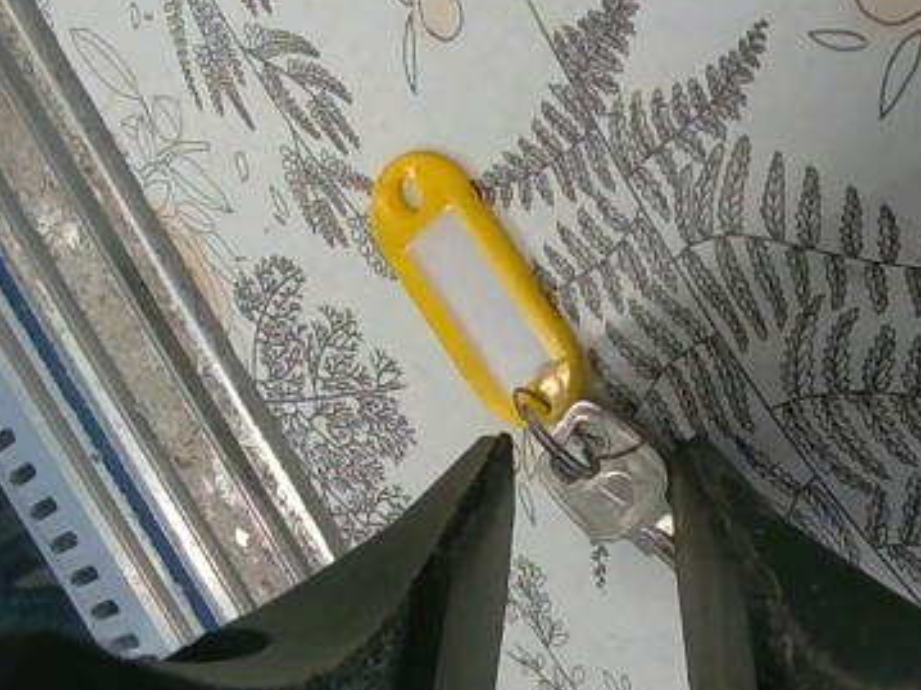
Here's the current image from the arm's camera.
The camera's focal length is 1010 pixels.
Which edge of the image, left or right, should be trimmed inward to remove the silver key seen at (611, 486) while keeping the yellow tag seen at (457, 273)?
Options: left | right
right
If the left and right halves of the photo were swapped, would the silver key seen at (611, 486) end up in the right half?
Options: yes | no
no
